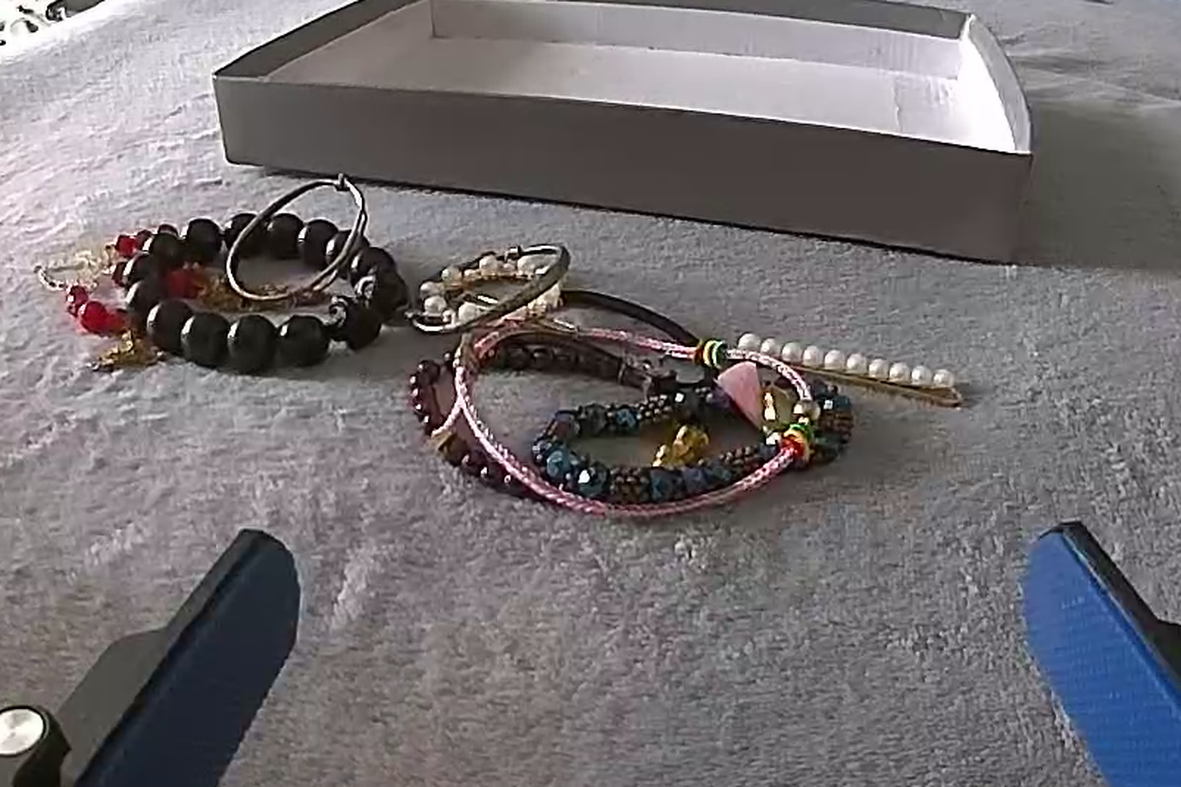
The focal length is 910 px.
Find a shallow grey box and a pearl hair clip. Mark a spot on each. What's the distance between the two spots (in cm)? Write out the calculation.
Shallow grey box: at (609, 66), depth ≈ 42.6 cm
Pearl hair clip: at (937, 384), depth ≈ 21.4 cm
Difference across the image ≈ 15.9 cm
Depth difference = 42.6 - 21.4 = 21.2 cm
Distance = √(difference across the image² + depth difference²) = √(15.9² + 21.2²) = 26.5 cm
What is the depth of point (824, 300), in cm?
25.2
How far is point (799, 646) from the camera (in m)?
0.149
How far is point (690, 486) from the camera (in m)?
0.180
